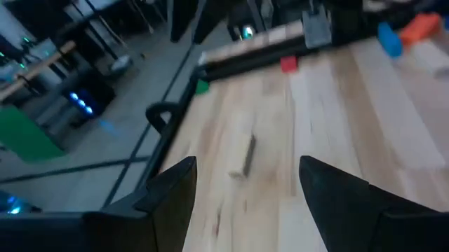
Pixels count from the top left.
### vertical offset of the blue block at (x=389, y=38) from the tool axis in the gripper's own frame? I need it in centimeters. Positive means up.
7

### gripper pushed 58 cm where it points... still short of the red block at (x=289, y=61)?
nope

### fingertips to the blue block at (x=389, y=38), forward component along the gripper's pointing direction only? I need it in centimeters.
32

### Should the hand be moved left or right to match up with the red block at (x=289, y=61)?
right

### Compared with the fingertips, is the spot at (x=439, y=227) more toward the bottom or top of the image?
bottom

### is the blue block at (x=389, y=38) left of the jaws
nope

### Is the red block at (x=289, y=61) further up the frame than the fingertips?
yep

